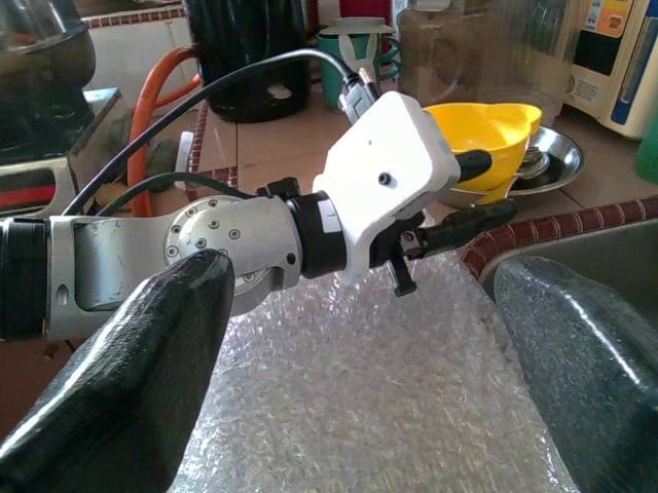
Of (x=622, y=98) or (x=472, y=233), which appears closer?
(x=472, y=233)

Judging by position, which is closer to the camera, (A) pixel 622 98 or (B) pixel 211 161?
(A) pixel 622 98

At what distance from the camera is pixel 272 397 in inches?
8.19

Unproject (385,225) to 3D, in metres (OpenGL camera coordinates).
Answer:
(0.025, 0.007, -0.187)

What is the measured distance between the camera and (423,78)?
0.495 metres

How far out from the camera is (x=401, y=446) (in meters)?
0.179

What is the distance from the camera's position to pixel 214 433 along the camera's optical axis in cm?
19.8

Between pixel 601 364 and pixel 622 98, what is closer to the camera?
pixel 601 364

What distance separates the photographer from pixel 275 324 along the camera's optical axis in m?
0.248

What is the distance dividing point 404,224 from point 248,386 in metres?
0.117

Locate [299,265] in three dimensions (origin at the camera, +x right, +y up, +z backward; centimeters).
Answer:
(-1.5, -1.3, -21.0)

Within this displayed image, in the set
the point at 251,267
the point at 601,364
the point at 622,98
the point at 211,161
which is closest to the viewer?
the point at 601,364

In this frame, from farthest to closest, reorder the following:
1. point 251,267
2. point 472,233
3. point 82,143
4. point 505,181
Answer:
point 82,143 > point 505,181 > point 472,233 > point 251,267

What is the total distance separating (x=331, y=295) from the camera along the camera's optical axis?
10.21 inches

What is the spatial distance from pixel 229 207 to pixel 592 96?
0.404m

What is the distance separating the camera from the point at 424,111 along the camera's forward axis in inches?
6.81

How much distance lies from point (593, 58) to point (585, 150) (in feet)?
0.297

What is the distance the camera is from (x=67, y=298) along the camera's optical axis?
0.174 m

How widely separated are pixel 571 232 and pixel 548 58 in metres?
0.220

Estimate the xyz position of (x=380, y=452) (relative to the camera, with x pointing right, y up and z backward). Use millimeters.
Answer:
(22, -93, -178)

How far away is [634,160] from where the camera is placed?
0.388 metres

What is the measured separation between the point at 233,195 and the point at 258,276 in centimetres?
6.0

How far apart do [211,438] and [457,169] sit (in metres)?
0.168
